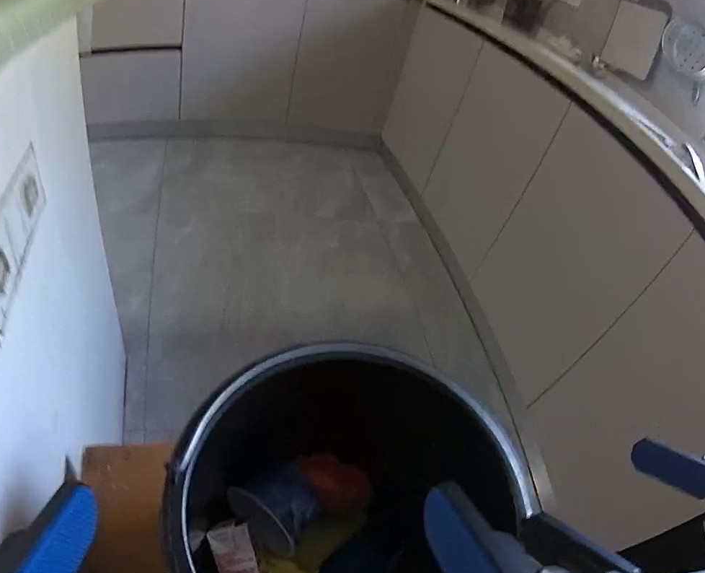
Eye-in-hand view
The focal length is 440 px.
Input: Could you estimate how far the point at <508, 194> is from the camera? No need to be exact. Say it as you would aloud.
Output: One thousand one hundred eighty-four millimetres
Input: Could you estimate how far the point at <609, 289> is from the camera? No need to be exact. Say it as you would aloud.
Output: Eight hundred fifty-nine millimetres
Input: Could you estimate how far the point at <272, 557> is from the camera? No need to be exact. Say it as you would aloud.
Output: Three hundred fifty-six millimetres
